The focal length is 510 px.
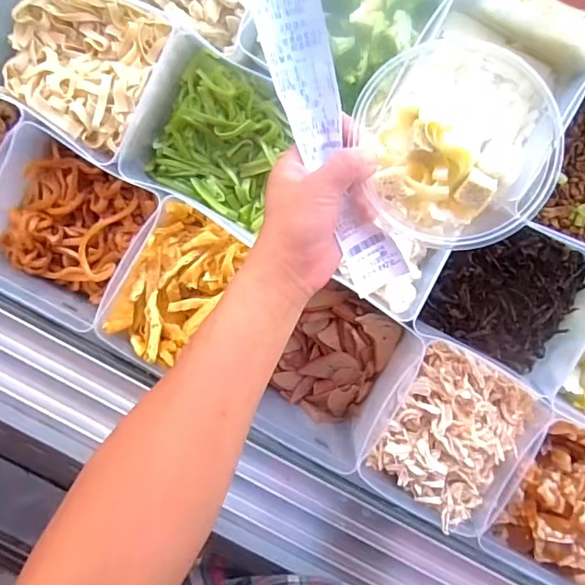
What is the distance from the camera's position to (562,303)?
0.609 m

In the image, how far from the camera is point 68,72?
519mm

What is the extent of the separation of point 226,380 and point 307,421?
323mm

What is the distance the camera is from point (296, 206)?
37.4 cm

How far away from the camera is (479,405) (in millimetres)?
613

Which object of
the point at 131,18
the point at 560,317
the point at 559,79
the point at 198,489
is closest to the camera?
the point at 198,489

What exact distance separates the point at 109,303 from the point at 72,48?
0.892 feet

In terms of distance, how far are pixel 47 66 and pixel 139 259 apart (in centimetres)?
21.9

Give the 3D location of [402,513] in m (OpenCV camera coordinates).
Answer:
(0.133, 0.263, 0.628)

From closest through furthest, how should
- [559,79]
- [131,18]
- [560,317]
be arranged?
[131,18]
[559,79]
[560,317]

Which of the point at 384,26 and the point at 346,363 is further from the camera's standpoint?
the point at 346,363

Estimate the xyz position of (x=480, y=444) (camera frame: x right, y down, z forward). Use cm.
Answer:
(22.2, 17.8, 60.6)

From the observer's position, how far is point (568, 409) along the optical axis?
25.36 inches

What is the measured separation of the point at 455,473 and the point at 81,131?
58.0 cm

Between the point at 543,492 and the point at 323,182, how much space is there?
0.485m

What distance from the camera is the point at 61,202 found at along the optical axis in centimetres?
60.8

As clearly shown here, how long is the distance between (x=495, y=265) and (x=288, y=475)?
342mm

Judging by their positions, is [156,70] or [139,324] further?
[139,324]

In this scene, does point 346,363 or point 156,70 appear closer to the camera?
point 156,70

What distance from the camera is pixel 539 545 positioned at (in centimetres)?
64.3

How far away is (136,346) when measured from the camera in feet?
1.956

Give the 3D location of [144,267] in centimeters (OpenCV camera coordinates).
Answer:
(-15.8, -2.9, 55.5)

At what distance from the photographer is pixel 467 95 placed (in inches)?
22.83
